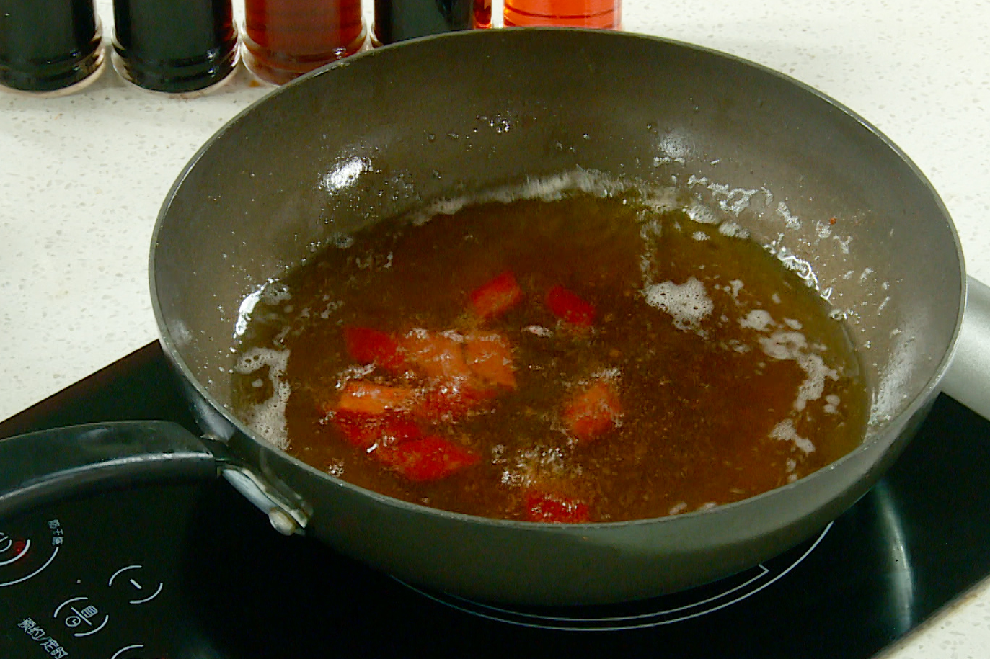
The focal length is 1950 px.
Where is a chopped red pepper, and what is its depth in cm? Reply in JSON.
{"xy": [430, 459], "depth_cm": 75.1}
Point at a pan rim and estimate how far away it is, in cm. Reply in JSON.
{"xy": [544, 526], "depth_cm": 63.1}
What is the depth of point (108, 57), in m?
0.971
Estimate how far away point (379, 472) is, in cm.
74.5
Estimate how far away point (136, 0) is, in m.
0.901
